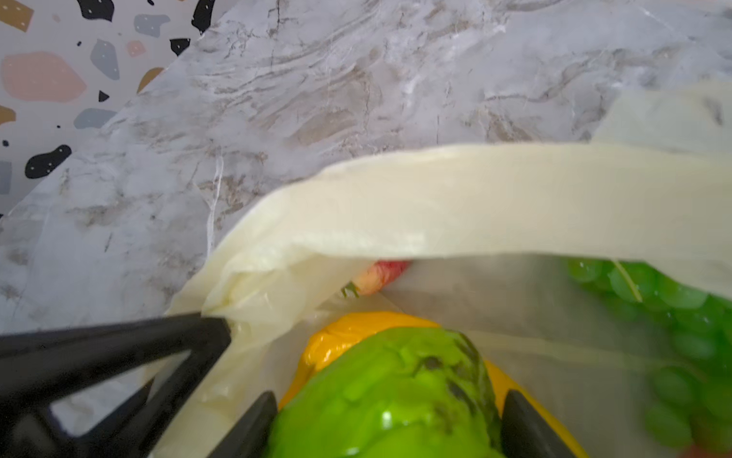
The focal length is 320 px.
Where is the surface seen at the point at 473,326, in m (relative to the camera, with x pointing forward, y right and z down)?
(0.204, 0.070, 0.058)

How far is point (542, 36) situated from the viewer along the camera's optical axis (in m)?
0.277

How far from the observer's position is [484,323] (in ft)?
0.667

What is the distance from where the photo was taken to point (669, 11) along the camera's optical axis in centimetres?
25.8

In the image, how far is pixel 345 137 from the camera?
285 mm

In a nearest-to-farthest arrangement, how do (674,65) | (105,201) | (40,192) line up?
(674,65)
(105,201)
(40,192)

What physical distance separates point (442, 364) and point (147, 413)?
12.0 cm

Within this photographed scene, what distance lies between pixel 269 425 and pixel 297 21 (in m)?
0.380

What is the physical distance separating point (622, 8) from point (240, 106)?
36.5 centimetres

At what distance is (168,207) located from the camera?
0.302 meters

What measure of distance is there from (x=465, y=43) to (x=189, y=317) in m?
0.298

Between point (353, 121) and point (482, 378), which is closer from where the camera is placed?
point (482, 378)

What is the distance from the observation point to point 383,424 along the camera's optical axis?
0.065 m

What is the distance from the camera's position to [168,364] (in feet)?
0.463

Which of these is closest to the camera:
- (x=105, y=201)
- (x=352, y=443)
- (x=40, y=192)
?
(x=352, y=443)

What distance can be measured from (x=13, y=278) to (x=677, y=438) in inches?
19.59

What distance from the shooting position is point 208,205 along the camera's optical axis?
0.962 ft

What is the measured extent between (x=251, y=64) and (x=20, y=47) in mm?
220

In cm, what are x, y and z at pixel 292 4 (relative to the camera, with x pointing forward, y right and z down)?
(37.3, -8.2, -23.8)

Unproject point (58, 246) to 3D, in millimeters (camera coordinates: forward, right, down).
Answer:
(316, -274, 14)

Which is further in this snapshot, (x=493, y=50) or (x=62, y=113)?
(x=62, y=113)

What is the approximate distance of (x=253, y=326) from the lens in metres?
0.151

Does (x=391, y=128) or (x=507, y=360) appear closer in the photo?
(x=507, y=360)
